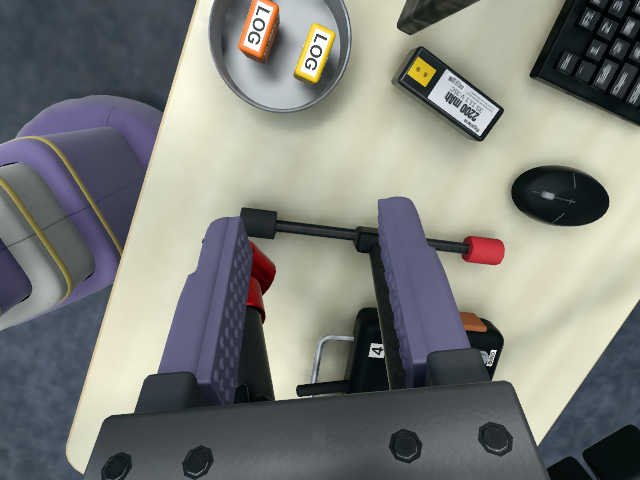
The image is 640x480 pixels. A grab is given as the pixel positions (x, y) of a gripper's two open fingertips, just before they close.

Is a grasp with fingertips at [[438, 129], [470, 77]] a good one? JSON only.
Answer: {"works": true}

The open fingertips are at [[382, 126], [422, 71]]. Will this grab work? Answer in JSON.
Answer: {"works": false, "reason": "finger_hits_object"}

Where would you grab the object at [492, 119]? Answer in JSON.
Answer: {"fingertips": [[425, 124], [463, 67]]}

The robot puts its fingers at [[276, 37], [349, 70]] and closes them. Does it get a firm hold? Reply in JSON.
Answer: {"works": false, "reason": "blocked"}

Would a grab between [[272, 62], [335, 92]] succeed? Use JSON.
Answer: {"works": false, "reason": "blocked"}

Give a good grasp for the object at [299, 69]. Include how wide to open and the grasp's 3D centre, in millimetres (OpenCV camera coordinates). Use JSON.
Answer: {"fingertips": [[292, 45], [333, 65]], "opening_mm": 38, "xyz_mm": [-6, -153, 345]}

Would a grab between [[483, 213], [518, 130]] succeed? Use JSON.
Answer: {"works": false, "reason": "misses"}

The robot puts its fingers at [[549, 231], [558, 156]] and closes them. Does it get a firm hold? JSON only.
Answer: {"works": true}

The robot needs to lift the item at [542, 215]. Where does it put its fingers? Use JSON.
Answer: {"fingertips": [[548, 231], [566, 155]]}

